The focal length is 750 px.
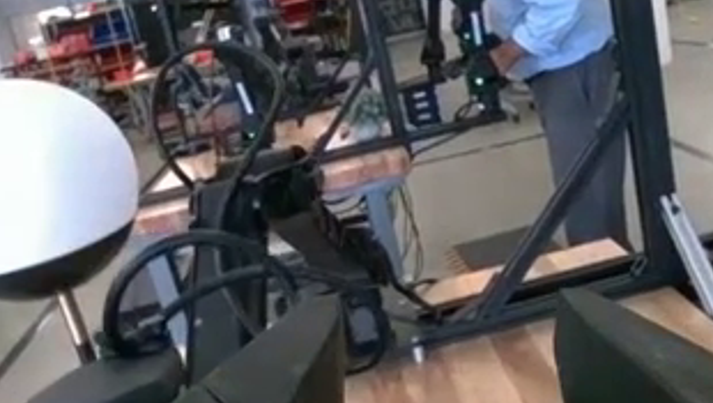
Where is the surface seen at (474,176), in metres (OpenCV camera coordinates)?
(0.667, -0.142, 4.146)

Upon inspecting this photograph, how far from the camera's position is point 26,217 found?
0.639 m

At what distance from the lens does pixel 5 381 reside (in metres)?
3.237

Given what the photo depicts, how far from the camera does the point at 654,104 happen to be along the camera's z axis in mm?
806

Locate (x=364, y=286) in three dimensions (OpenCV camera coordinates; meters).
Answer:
(0.011, 0.096, 0.849)

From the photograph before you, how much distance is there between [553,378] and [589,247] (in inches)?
12.07

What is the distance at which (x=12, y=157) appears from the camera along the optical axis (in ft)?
2.113

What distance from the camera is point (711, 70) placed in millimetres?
4655

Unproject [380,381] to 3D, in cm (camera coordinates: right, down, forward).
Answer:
(2.8, 19.9, 82.8)

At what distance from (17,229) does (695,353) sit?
0.641 metres

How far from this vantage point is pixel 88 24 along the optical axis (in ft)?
15.572

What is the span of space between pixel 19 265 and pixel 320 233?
0.294 meters

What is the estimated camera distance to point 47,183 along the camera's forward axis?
0.650 m

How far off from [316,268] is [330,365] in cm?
72.9

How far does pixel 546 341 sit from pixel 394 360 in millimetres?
175

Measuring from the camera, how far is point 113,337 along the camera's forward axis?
715 mm

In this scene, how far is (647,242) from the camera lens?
2.836 feet

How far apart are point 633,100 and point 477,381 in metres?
0.349
